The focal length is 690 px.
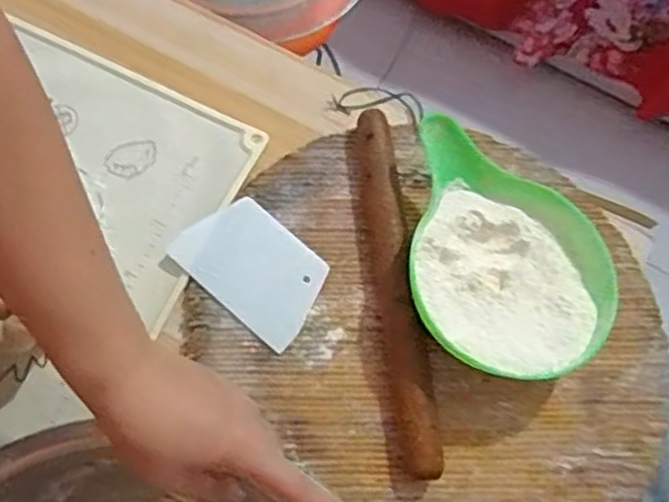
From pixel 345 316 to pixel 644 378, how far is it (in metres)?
0.235

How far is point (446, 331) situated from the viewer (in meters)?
0.493

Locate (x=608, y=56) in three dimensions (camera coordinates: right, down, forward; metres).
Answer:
(0.432, -0.311, 1.191)

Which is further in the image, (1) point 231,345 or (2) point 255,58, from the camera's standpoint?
(2) point 255,58

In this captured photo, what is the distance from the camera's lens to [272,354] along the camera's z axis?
0.520m

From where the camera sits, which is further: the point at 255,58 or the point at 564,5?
the point at 564,5

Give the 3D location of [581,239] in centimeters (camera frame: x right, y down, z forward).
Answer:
(18.0, -0.8, 54.2)

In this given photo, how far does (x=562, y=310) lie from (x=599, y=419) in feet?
0.306

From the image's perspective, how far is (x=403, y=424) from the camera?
0.495 meters

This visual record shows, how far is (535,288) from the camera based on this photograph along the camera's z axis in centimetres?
53.4

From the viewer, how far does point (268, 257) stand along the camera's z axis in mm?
543

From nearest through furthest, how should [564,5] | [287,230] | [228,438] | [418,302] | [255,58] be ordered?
1. [228,438]
2. [418,302]
3. [287,230]
4. [255,58]
5. [564,5]

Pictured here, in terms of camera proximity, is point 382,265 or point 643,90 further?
point 643,90

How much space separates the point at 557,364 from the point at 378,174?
7.60 inches

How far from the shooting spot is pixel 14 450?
37.5 cm

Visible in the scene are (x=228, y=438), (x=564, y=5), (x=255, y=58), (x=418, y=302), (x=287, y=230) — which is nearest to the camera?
(x=228, y=438)

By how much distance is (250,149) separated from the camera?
584mm

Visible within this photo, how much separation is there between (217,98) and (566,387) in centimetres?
36.7

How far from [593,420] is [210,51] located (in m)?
0.435

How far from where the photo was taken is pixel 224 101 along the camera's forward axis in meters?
0.598

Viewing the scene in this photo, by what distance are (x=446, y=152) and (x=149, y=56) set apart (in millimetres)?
273

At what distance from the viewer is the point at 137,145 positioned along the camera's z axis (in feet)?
1.882

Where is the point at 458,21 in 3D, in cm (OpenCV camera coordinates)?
(21.1, -40.0, 126.6)
